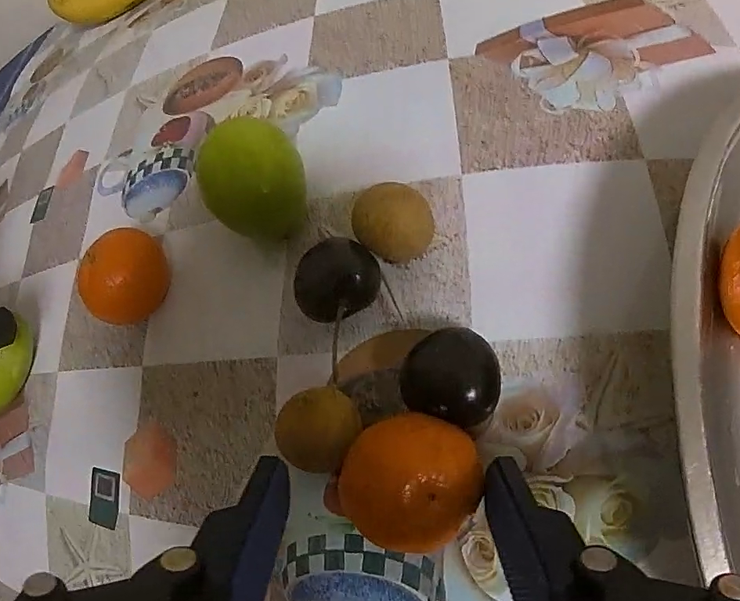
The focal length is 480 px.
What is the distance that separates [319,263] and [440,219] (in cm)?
4.4

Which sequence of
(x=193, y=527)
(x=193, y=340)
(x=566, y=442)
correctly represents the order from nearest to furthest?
1. (x=566, y=442)
2. (x=193, y=527)
3. (x=193, y=340)

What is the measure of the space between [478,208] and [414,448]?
0.276 ft

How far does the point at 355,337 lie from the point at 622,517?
9.8 centimetres

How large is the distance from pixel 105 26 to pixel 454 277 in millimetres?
409

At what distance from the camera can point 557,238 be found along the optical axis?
14.3cm

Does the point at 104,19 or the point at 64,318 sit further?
the point at 104,19

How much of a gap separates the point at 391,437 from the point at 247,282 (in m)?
0.091

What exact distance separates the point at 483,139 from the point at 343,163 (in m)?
0.053

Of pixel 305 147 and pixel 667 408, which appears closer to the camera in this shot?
pixel 667 408

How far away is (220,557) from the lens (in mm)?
75

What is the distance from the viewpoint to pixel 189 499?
15.2 cm

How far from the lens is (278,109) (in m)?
0.202

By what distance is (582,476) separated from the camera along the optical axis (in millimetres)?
117

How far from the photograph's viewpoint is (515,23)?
0.585 feet

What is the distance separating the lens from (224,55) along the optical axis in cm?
23.5

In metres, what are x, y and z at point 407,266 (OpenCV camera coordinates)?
(0.012, -0.011, 0.156)

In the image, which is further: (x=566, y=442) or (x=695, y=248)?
(x=566, y=442)

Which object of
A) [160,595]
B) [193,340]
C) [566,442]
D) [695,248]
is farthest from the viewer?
[193,340]

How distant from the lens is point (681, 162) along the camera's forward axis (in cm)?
13.6

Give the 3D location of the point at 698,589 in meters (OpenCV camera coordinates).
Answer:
(0.058, 0.049, 0.058)

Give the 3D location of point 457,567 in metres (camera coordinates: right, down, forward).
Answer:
(0.025, 0.075, 0.118)

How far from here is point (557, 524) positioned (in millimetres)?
81
